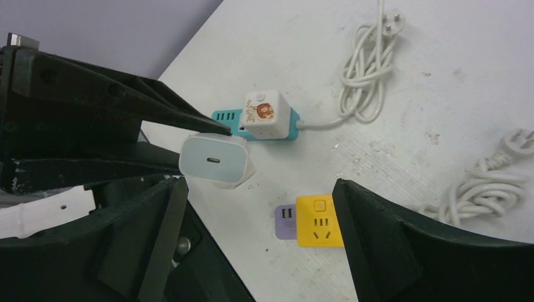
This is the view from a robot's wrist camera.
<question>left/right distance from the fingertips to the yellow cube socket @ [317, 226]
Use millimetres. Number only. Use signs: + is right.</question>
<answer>64</answer>
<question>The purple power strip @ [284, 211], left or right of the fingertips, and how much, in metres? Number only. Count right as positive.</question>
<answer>0.033</answer>
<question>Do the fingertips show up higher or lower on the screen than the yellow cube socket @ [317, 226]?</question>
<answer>higher</answer>
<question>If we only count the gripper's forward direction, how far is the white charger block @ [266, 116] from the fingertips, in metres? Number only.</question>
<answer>0.200</answer>
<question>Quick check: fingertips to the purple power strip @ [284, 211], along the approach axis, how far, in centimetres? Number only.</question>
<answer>11.9</answer>
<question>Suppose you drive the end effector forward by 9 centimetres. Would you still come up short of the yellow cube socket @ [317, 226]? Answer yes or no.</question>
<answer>no</answer>
